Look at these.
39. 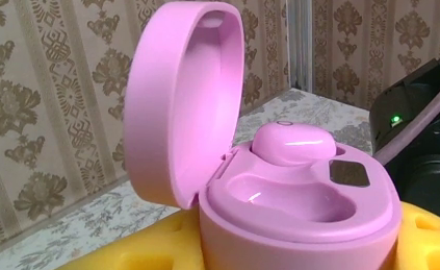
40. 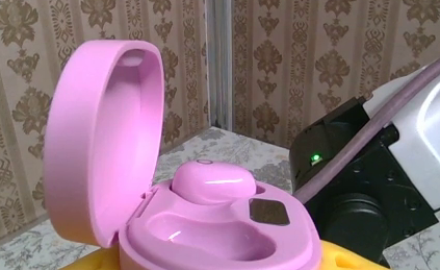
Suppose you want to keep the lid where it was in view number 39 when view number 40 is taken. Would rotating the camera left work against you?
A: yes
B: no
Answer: B: no
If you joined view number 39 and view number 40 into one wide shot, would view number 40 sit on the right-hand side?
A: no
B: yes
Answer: B: yes
